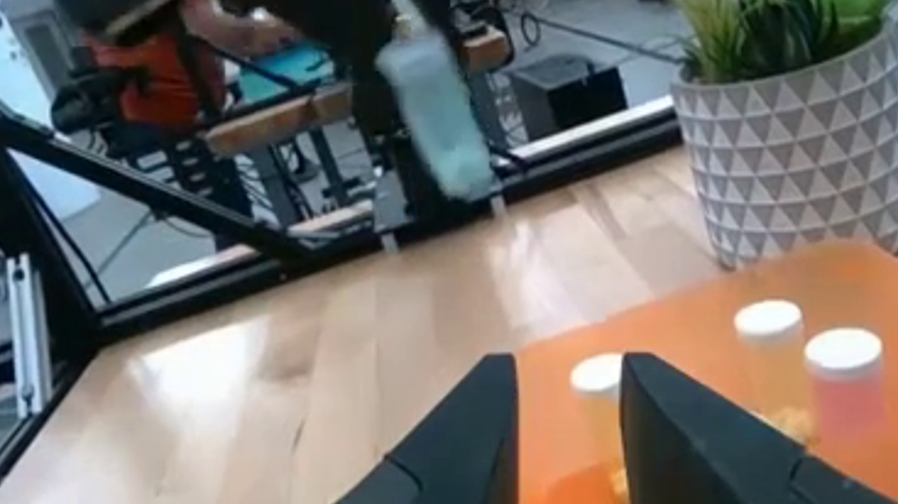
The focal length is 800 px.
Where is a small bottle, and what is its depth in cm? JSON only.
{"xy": [842, 353], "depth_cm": 29.2}
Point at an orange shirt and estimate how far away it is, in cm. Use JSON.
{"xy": [162, 106], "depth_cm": 199.7}
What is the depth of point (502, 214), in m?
0.75
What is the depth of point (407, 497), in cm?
6.5
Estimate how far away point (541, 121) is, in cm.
230.8
